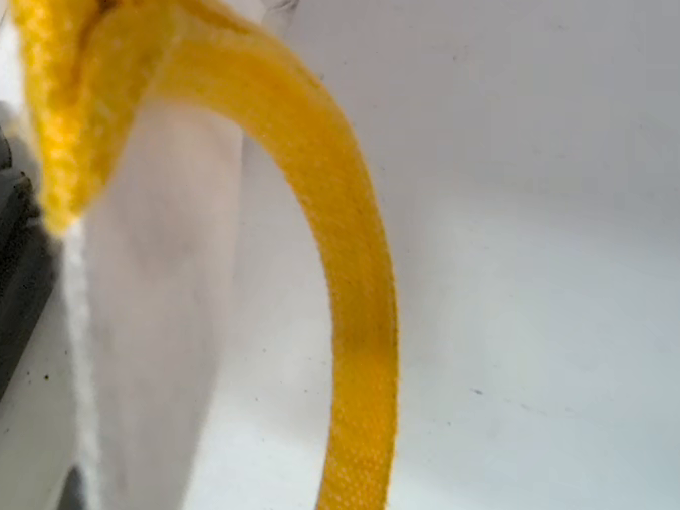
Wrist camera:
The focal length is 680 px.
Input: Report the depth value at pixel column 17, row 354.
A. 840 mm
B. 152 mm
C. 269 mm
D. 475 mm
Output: C
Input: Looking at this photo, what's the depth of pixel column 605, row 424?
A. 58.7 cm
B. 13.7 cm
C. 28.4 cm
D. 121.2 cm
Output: C
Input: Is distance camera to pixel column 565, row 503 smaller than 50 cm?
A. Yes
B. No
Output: A
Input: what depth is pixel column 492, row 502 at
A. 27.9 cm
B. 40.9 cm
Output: A
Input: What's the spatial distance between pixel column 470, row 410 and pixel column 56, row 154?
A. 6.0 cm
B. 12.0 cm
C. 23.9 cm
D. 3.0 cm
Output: C
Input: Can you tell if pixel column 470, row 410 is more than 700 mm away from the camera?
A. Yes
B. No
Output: B
